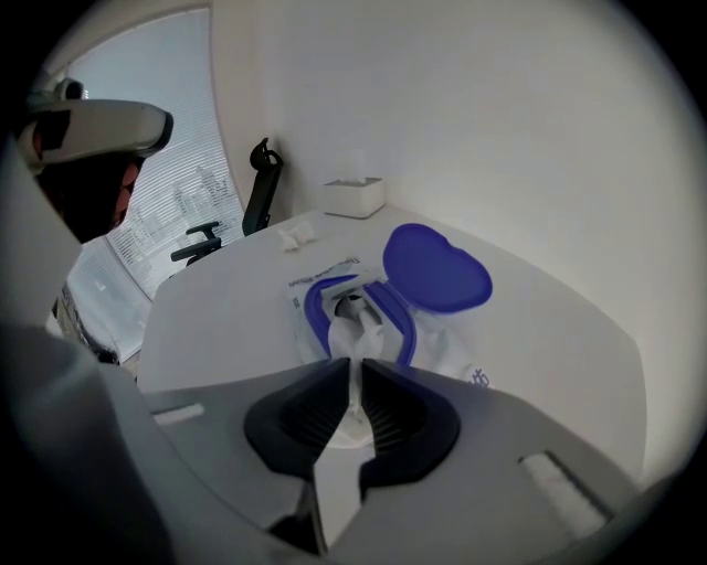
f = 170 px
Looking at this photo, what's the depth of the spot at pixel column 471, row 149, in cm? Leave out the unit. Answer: 20.4
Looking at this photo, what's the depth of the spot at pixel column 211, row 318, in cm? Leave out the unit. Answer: 16.9
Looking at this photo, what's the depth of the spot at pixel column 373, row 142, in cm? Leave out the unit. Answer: 34.3
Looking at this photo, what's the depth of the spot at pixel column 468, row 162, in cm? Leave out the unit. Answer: 22.1
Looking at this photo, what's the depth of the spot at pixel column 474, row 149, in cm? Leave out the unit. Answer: 20.0
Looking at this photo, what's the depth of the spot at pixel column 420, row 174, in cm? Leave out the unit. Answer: 30.8
